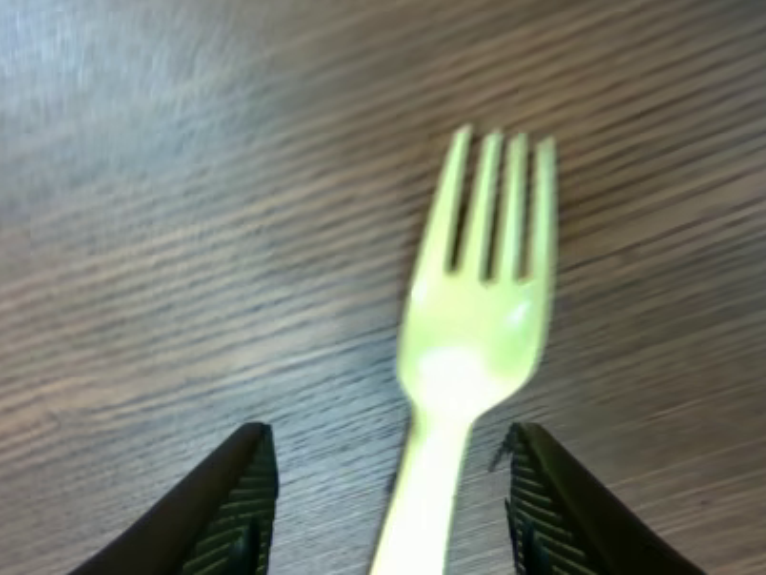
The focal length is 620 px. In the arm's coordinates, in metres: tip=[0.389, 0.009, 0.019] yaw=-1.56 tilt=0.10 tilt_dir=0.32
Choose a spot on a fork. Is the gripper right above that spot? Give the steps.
Fork: pixel (475, 326)
Going straight down, the gripper lands at: (397, 360)
Offset right in the picture: about 0.014 m
Offset up in the picture: about 0.009 m
Picture right, in the arm's axes = (cos(yaw), sin(yaw)) = (cos(-1.56), sin(-1.56)) = (0.011, -1.000)
Picture up, in the arm's axes = (-sin(yaw), cos(yaw)) = (1.000, 0.011)
Move = offset right * picture right + offset up * picture up = 0.014 * (0.011, -1.000) + 0.009 * (1.000, 0.011) = (0.009, -0.014) m
Target = tip + move = (0.389, 0.009) + (0.009, -0.014) = (0.398, -0.005) m
Distance to move = sqrt(0.009^2 + (-0.014)^2) = 0.017 m
Lined up (within 0.02 m)? 0.017 < 0.02, so yes
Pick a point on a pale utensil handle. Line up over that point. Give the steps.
Pale utensil handle: pixel (437, 478)
Going straight down, the gripper lands at: (397, 360)
Offset right in the picture: about 0.009 m
Offset up in the picture: about -0.030 m
Picture right, in the arm's axes = (cos(yaw), sin(yaw)) = (cos(-1.56), sin(-1.56)) = (0.011, -1.000)
Picture up, in the arm's axes = (-sin(yaw), cos(yaw)) = (1.000, 0.011)
Move = offset right * picture right + offset up * picture up = 0.009 * (0.011, -1.000) + (-0.030) * (1.000, 0.011) = (-0.030, -0.009) m
Target = tip + move = (0.389, 0.009) + (-0.030, -0.009) = (0.359, 0.000) m
Distance to move = sqrt((-0.030)^2 + (-0.009)^2) = 0.031 m
Lined up before the move (within 0.02 m)? 0.031 >= 0.02, so no
